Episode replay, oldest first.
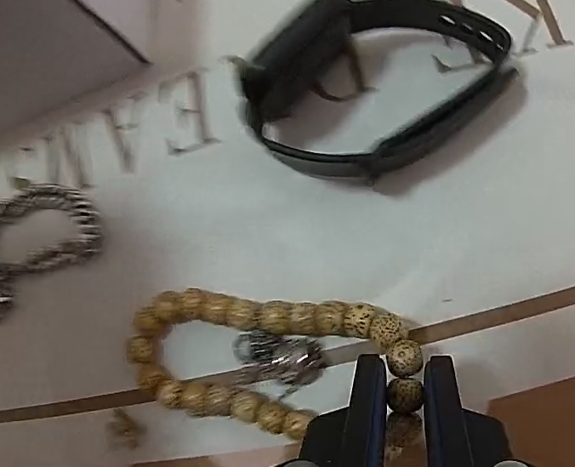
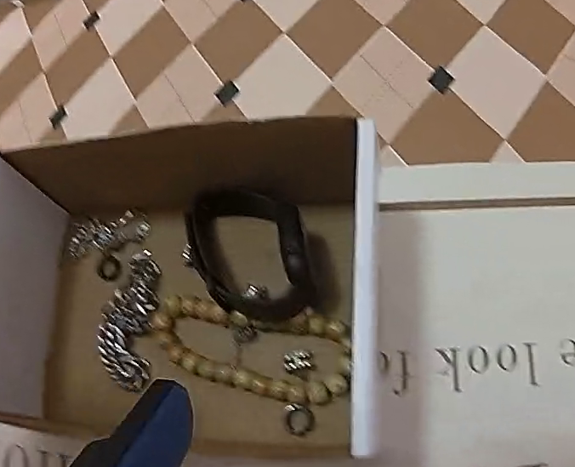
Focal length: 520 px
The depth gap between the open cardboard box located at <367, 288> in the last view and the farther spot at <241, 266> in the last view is 9 centimetres.
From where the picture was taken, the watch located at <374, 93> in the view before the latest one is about 15 centimetres away.
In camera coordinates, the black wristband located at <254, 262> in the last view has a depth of 25 centimetres.
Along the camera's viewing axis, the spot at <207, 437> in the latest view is 23 centimetres out.
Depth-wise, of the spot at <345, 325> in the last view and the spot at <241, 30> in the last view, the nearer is the spot at <345, 325> in the last view.
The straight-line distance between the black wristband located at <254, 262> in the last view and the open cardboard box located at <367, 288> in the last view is 10 centimetres.
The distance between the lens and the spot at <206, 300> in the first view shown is 16 centimetres.
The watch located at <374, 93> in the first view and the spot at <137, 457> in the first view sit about 14 centimetres from each other.
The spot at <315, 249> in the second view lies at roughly 25 centimetres from the camera.
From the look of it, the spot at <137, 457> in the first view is 16 centimetres from the camera.
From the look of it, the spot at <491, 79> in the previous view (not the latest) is 13 centimetres from the camera.
